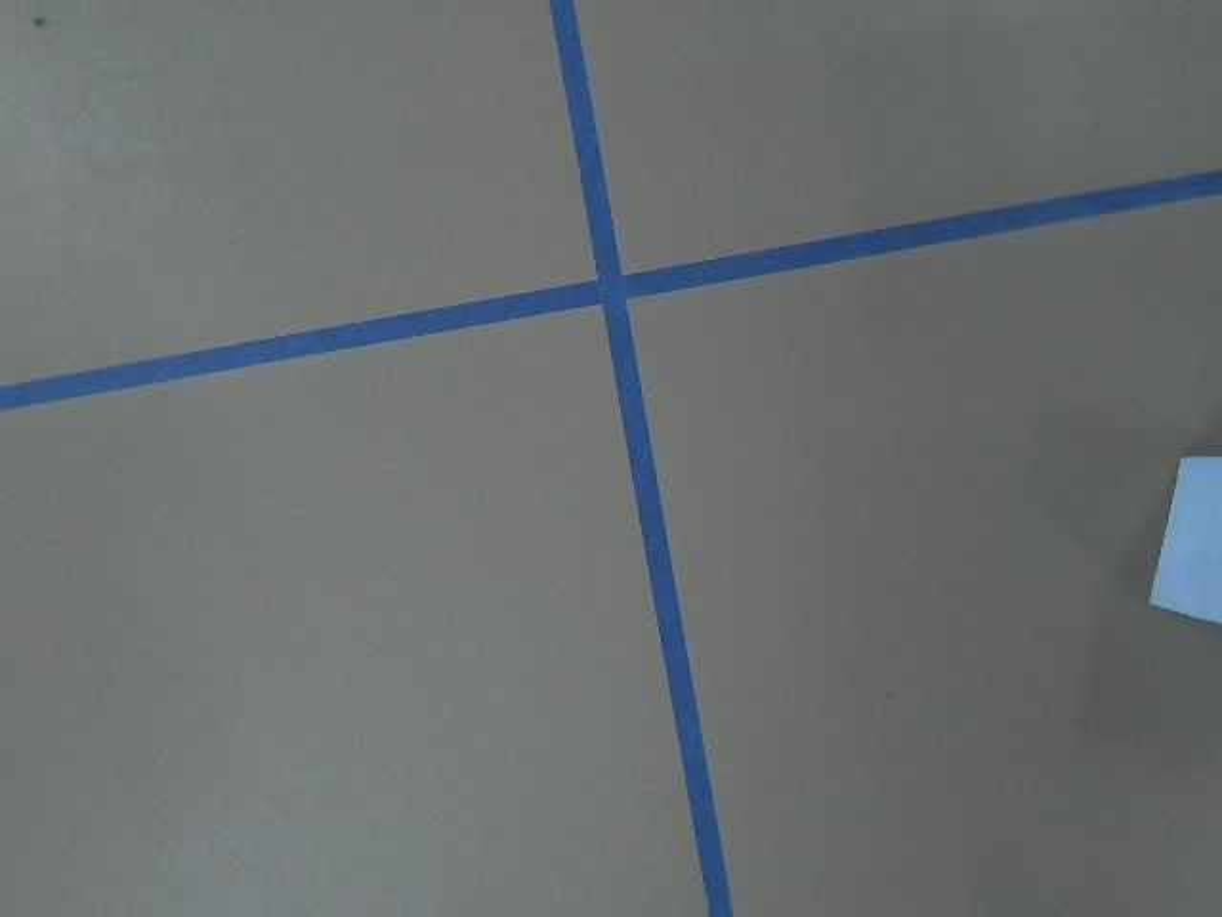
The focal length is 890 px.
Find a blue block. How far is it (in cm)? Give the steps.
Position in the image: (1190, 564)
Edges: (1186, 459), (1186, 614)
Size in the image = 614 - 459 = 155 px
Real size ≈ 6.2 cm
Depth = focal length * real size / size in the image = 890 * 6.2 / 155 = 35.6 cm
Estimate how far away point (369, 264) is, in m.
0.371
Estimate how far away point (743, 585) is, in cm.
36.9
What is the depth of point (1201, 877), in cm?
36.6
